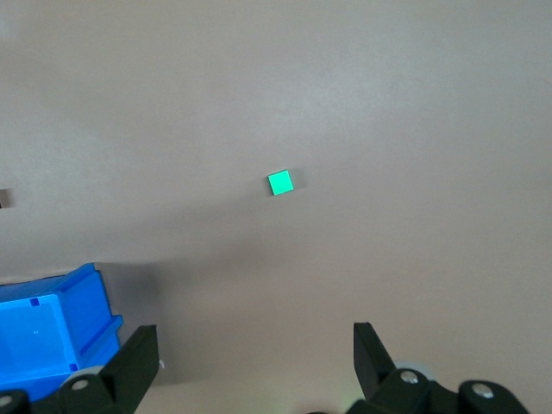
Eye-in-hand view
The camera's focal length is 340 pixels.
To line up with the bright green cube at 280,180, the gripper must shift right.
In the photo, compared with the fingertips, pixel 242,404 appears lower.
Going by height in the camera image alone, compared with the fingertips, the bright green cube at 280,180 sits higher.
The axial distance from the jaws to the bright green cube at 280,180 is 42 cm.
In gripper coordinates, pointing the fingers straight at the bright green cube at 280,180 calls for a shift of 2 cm to the right and 6 cm up.
